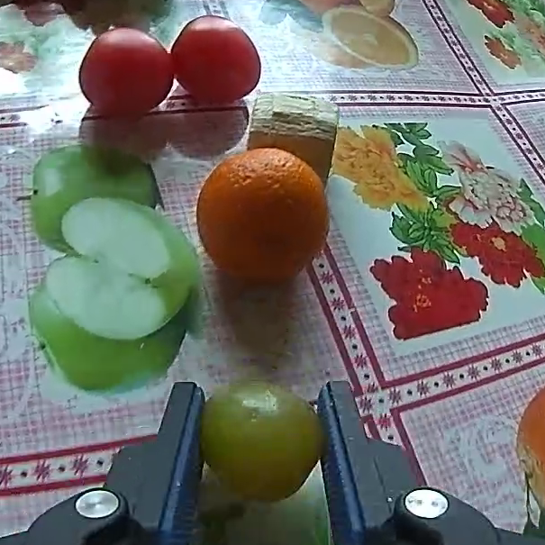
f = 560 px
Question: To pick up the orange near (264, 203), how wide is it across (cm)?
Answer: 3.4

Question: Need depth of the orange near (264, 203) from the camera. Give it in cm.
Answer: 14.0

